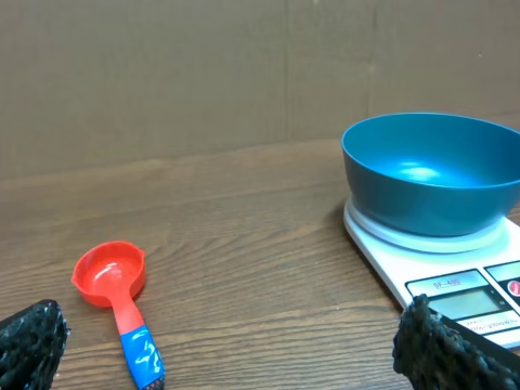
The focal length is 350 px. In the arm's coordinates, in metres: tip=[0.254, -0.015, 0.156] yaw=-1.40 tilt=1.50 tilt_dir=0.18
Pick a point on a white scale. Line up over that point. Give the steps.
White scale: at (497, 281)
Going straight down, the gripper lands: below the image
Offset right in the image ≈ 0.204 m
Offset up in the image ≈ 0.147 m
Image right, in the arm's axes = (cos(yaw), sin(yaw)) = (cos(-1.40), sin(-1.40)) = (0.170, -0.985)
Image up, in the arm's axes = (-sin(yaw), cos(yaw)) = (0.985, 0.170)
Move = offset right · image right + offset up · image up = 0.204 · (0.170, -0.985) + 0.147 · (0.985, 0.170) = (0.179, -0.176) m
Goal = tip + move = (0.254, -0.015) + (0.179, -0.176) = (0.433, -0.191) m
Distance to move = √(0.179² + (-0.176)²) = 0.251 m
Lined up before the move (within 0.02 m)? 0.251 ≥ 0.02, so no
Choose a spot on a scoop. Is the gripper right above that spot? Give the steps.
Scoop: at (109, 269)
Going straight down, the gripper lands: below the image
Offset right in the image ≈ -0.137 m
Offset up in the image ≈ 0.197 m
Image right, in the arm's axes = (cos(yaw), sin(yaw)) = (cos(-1.40), sin(-1.40)) = (0.170, -0.985)
Image up, in the arm's axes = (-sin(yaw), cos(yaw)) = (0.985, 0.170)
Move = offset right · image right + offset up · image up = -0.137 · (0.170, -0.985) + 0.197 · (0.985, 0.170) = (0.171, 0.168) m
Goal = tip + move = (0.254, -0.015) + (0.171, 0.168) = (0.425, 0.153) m
Distance to move = √(0.171² + 0.168²) = 0.240 m
Lined up (within 0.02 m)? 0.240 ≥ 0.02, so no
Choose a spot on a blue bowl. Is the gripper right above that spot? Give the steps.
Blue bowl: at (444, 168)
Going straight down, the gripper lands: below the image
Offset right in the image ≈ 0.223 m
Offset up in the image ≈ 0.288 m
Image right, in the arm's axes = (cos(yaw), sin(yaw)) = (cos(-1.40), sin(-1.40)) = (0.170, -0.985)
Image up, in the arm's axes = (-sin(yaw), cos(yaw)) = (0.985, 0.170)
Move = offset right · image right + offset up · image up = 0.223 · (0.170, -0.985) + 0.288 · (0.985, 0.170) = (0.322, -0.171) m
Goal = tip + move = (0.254, -0.015) + (0.322, -0.171) = (0.576, -0.186) m
Distance to move = √(0.322² + (-0.171)²) = 0.365 m
Lined up (within 0.02 m)? 0.365 ≥ 0.02, so no
